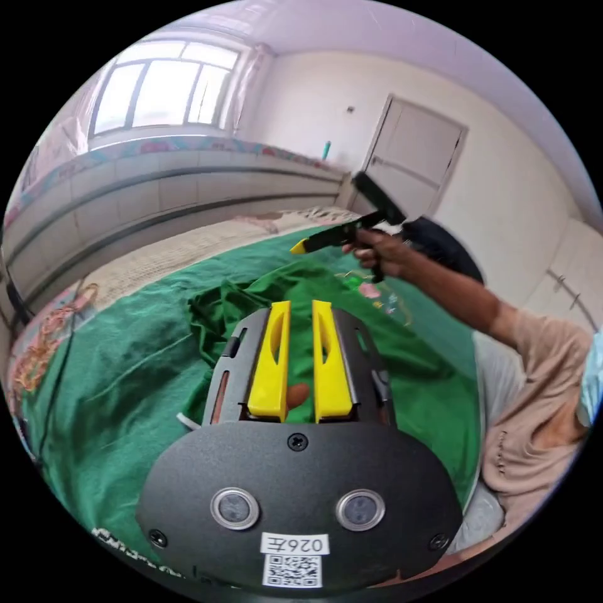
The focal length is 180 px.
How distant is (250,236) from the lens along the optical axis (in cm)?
61.8

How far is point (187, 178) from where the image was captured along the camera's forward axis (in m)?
0.764

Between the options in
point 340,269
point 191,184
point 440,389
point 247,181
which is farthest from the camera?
point 247,181

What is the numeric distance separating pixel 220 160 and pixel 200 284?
1097mm

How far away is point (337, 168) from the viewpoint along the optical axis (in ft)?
6.744

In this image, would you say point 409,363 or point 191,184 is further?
point 191,184

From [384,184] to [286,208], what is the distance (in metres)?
1.699

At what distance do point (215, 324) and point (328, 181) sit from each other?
264.9cm

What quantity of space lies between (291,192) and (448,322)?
6.140 ft

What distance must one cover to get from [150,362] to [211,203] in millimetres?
1235

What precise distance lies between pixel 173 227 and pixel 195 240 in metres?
0.666

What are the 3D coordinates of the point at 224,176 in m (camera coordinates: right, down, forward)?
(-0.555, -0.930, 0.967)

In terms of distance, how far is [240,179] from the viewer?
3.581 feet

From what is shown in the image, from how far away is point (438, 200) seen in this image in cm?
188.9

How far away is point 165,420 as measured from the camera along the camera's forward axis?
0.609 ft

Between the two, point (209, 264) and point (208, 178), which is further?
point (208, 178)

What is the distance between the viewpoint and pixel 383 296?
1.799 ft

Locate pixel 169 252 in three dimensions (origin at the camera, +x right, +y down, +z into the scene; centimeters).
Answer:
(-42.4, -17.7, 44.7)

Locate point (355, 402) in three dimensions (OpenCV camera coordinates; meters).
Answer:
(0.021, 0.038, 0.064)

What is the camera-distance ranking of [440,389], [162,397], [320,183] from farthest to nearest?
[320,183] → [440,389] → [162,397]

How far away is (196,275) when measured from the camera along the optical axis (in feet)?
1.228

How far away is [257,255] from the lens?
1.587 feet

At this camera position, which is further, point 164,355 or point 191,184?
point 191,184
